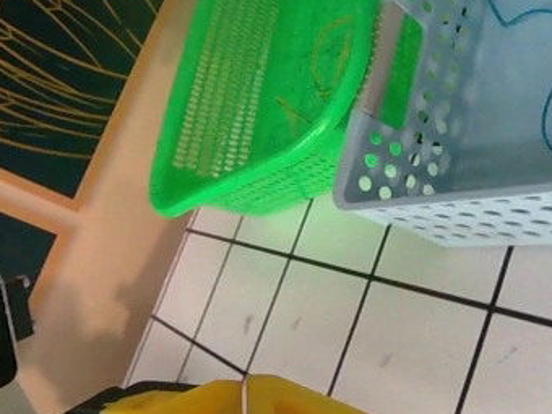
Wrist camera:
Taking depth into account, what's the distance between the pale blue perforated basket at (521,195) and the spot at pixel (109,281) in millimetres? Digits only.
560
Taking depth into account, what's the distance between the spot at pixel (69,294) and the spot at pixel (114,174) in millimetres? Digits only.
147
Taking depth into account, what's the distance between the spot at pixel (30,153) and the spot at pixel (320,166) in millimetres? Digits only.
384
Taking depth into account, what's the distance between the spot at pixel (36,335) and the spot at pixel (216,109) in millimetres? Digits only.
327
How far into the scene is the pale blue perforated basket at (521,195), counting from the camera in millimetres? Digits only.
277
